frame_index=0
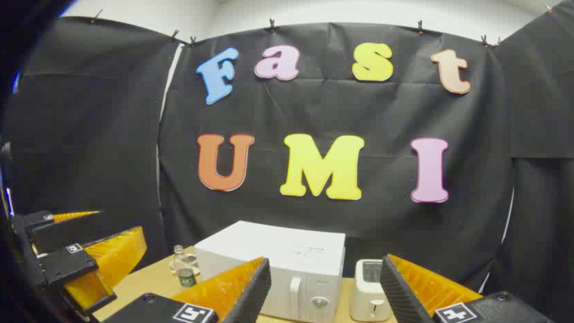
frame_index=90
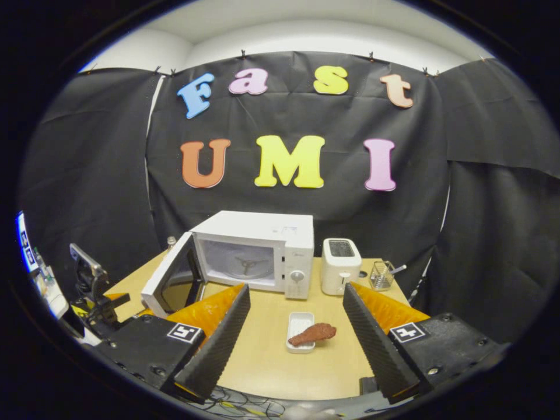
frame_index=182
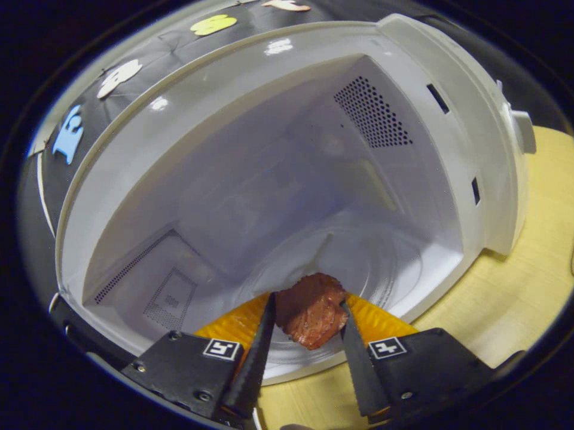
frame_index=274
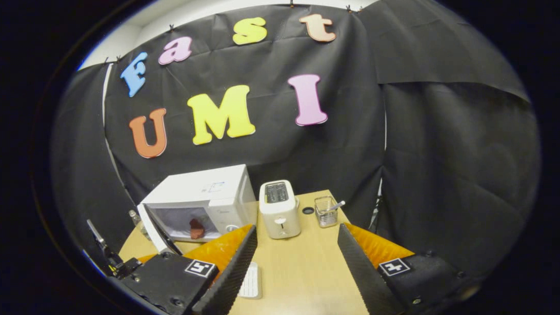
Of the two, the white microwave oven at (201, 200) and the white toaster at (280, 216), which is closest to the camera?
the white microwave oven
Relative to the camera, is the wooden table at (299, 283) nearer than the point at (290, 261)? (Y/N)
Y
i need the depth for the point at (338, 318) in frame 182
approximately 9.5 centimeters
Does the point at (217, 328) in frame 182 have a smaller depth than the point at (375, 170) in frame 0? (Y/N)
Y
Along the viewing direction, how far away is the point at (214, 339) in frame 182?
approximately 6.5 centimeters
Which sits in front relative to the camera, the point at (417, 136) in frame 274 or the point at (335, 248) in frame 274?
the point at (335, 248) in frame 274
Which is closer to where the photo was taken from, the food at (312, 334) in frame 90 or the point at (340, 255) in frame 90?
the food at (312, 334) in frame 90
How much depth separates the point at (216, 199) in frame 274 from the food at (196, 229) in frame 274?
approximately 10.6 centimeters
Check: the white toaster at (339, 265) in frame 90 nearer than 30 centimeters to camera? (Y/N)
N
